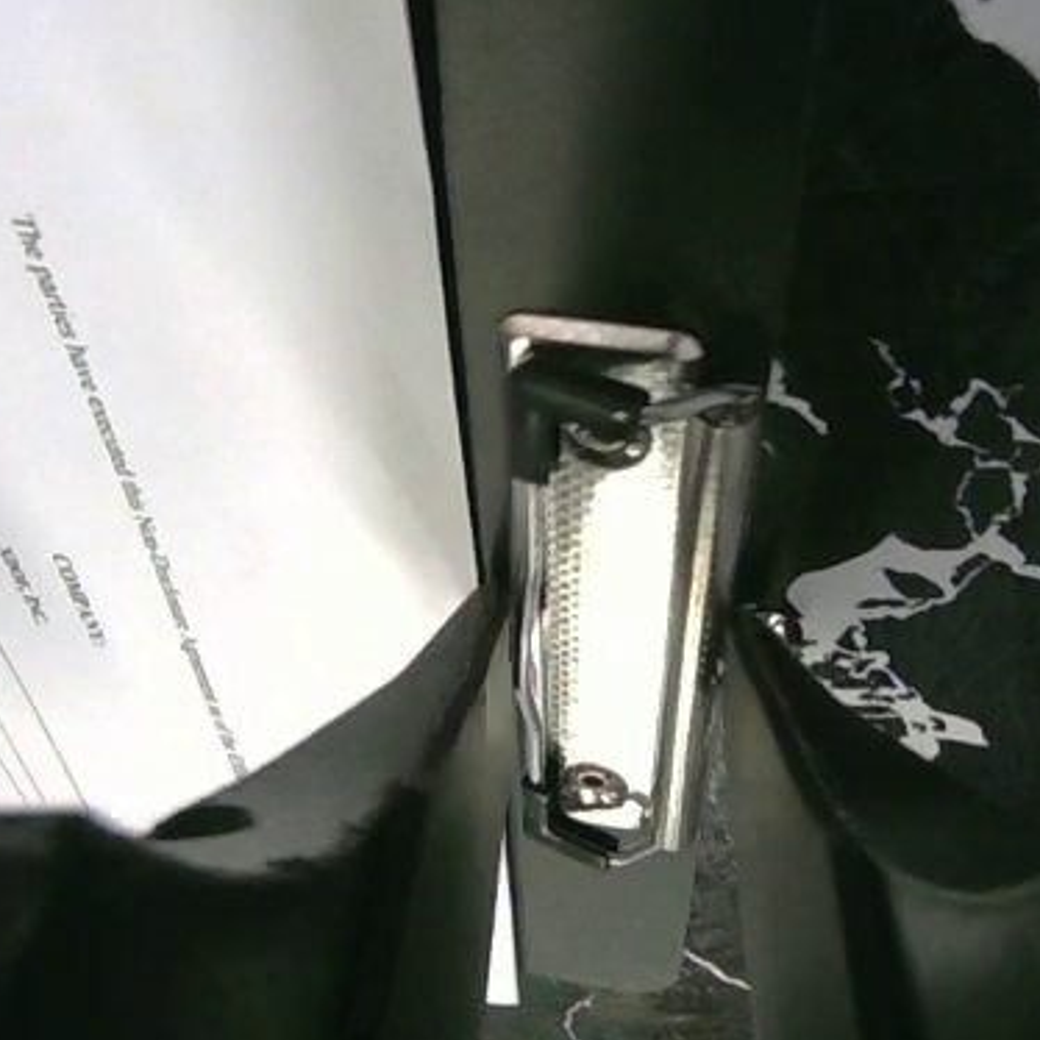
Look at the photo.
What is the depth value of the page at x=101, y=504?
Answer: 0.152 m.
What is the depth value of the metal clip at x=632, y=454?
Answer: 0.122 m.
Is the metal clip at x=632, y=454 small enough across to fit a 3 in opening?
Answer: Yes.
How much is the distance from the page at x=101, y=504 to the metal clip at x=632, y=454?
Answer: 0.080 m.
